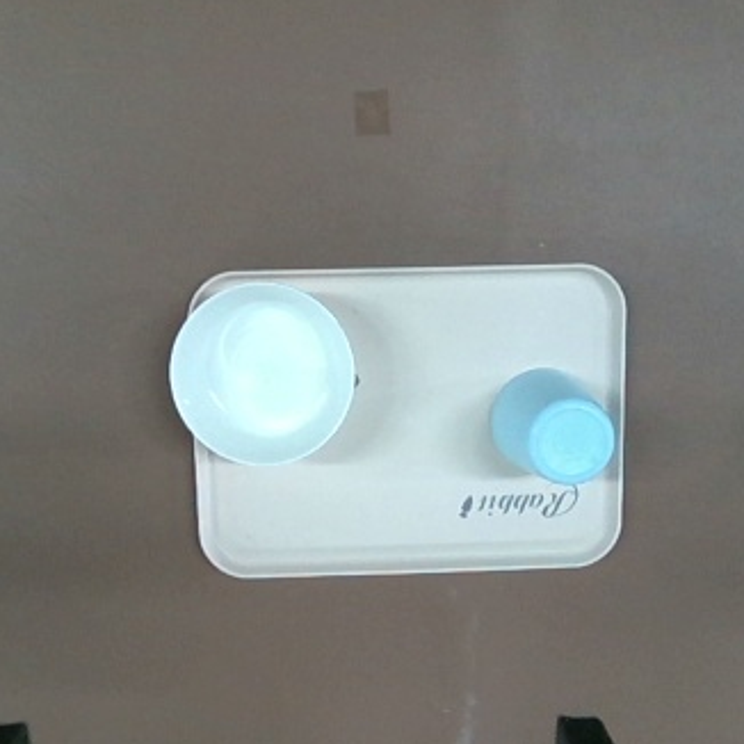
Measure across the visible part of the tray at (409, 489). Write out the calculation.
Actual span: about 21.8 cm
Edge pixels: (407, 270), (413, 572)
Apparent span = sqrt((413 - 407)^2 + (572 - 270)^2) = 302 px
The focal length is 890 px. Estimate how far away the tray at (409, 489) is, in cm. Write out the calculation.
Depth = focal length * actual span / apparent span = 890 * 21.8 / 302 = 64.2 cm
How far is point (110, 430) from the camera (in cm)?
62.9
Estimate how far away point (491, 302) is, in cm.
62.3
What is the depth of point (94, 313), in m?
0.616
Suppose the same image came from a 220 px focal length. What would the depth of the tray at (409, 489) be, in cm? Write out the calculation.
Depth = focal length * actual span / apparent span = 220 * 21.8 / 302 = 15.9 cm
